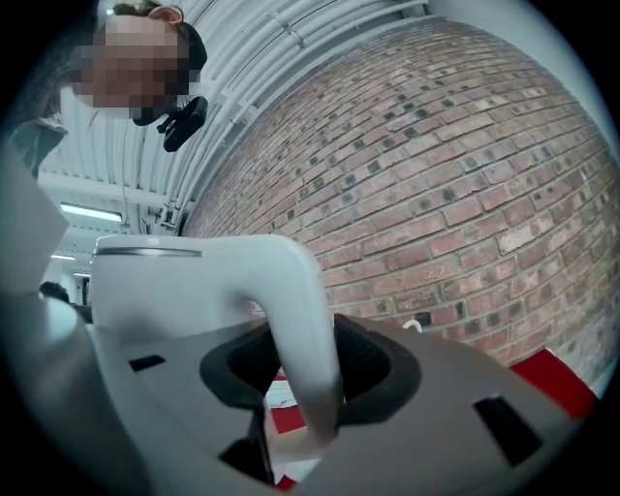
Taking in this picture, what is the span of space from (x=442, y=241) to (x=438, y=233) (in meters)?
0.022

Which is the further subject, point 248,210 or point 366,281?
point 248,210

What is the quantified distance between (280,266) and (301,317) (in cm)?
3.0

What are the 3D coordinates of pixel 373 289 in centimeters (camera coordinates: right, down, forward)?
(18.9, 12.6, 39.0)

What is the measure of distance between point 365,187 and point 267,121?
0.970 m

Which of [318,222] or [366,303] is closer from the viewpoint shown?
[366,303]

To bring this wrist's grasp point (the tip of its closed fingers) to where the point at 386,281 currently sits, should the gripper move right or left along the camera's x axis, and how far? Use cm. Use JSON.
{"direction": "right", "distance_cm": 22.4}

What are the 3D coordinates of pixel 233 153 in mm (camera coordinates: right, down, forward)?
(-688, -859, 1142)

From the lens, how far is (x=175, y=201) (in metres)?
1.627

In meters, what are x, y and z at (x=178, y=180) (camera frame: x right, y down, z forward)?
(-1.601, -0.807, 1.368)

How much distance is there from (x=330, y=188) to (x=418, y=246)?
0.342 metres

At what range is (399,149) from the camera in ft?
1.200

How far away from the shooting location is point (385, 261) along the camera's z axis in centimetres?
37.9

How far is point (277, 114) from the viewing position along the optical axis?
2.613ft

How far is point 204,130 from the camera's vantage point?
96.7 cm

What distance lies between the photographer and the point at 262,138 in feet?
2.824

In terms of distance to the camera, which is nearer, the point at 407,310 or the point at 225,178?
the point at 407,310

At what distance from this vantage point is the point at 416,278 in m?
0.326

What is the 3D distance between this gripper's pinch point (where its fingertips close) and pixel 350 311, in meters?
0.375

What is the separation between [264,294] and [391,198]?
437 millimetres

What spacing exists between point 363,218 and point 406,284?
22.6 centimetres

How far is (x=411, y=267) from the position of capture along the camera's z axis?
0.336m

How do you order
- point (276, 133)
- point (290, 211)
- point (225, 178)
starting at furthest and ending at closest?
point (225, 178) > point (276, 133) > point (290, 211)

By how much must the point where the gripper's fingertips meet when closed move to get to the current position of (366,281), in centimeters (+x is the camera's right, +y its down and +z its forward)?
(17.9, 5.2, 29.7)

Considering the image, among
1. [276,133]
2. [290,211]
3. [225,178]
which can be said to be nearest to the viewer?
[290,211]

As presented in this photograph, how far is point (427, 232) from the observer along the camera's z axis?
1.038ft

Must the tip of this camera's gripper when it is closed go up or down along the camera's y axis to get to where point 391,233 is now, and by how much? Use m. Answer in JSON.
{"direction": "up", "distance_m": 0.086}
